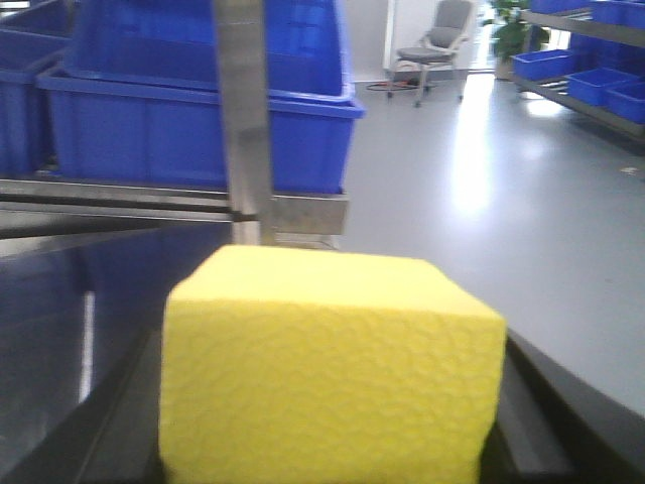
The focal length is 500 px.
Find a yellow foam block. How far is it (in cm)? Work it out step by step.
Position in the image: (318, 367)
Opposite edges: (163, 365), (500, 365)
Apparent span = 500 - 163 = 337 px
Actual span ≈ 5.4 cm
Depth = focal length · actual span / apparent span = 500 · 5.4 / 337 = 8.0 cm
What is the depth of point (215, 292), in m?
0.077
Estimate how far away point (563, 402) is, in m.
0.079
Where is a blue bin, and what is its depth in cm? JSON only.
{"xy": [117, 130], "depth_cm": 72.4}
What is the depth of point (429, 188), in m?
2.862
